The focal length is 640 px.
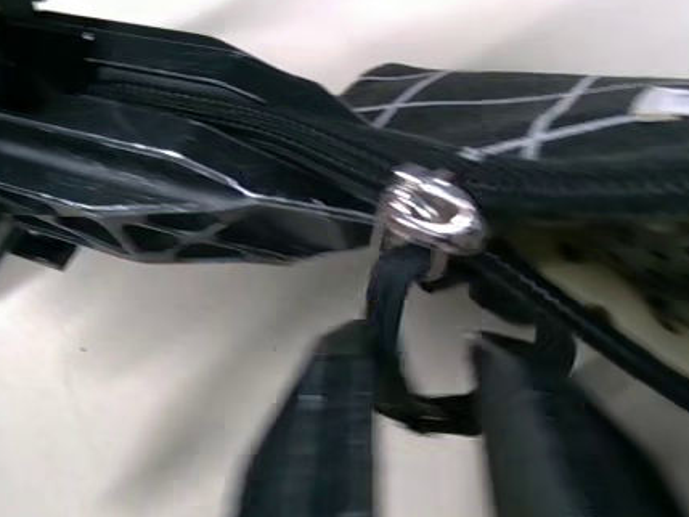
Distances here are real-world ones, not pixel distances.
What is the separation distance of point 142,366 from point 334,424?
0.388 ft

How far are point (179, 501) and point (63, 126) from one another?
0.315ft

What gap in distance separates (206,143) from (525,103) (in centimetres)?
4.8

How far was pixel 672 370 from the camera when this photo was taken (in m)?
0.075

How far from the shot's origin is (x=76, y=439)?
6.63 inches

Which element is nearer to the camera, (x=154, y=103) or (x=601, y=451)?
(x=601, y=451)

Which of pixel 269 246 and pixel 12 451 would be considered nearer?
pixel 269 246

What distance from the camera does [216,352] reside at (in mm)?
168

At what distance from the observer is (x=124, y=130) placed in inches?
3.70

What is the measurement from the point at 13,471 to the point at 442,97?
147 millimetres

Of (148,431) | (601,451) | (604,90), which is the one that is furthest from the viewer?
(148,431)

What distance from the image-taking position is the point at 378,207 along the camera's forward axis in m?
0.081

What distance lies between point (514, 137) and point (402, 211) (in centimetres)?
2.1

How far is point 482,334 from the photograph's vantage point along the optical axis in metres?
0.098

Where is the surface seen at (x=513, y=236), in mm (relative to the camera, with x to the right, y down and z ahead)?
(22, -3, 82)

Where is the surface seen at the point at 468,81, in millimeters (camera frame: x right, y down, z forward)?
(23, -33, 117)

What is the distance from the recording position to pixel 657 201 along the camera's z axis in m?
0.068

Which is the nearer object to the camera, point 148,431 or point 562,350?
point 562,350

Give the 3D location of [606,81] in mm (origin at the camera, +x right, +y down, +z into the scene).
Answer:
(40, -27, 96)

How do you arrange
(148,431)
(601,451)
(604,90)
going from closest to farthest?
(601,451) < (604,90) < (148,431)

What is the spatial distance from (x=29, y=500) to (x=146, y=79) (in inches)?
4.83

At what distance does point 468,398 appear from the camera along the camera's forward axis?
98 millimetres

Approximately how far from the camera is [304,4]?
0.726ft
